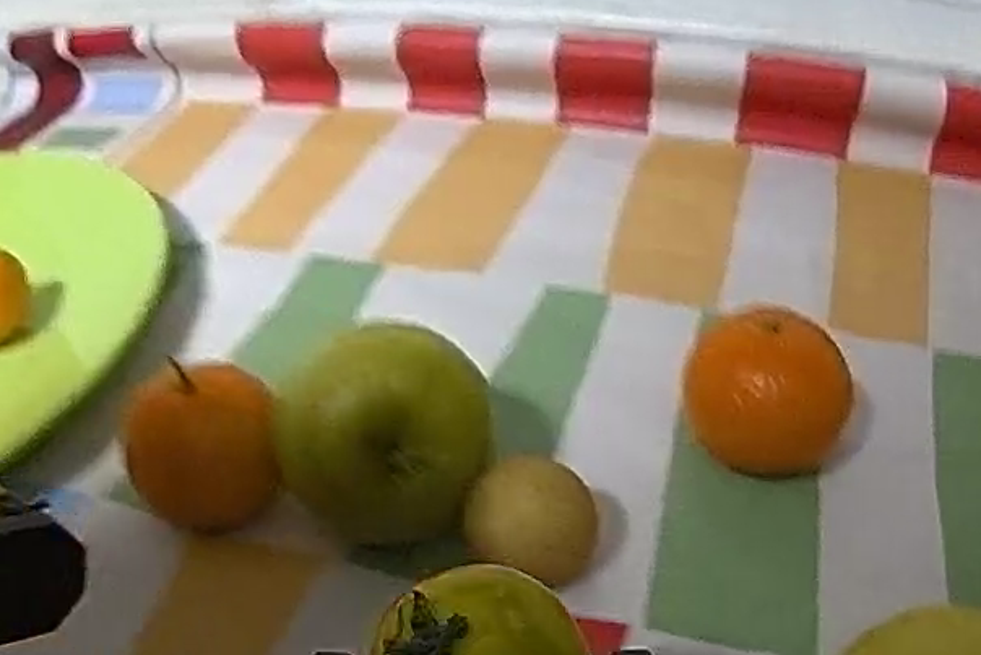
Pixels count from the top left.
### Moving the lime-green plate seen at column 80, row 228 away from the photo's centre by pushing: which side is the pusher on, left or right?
Right

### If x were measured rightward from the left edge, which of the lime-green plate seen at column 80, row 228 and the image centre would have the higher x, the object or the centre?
The centre

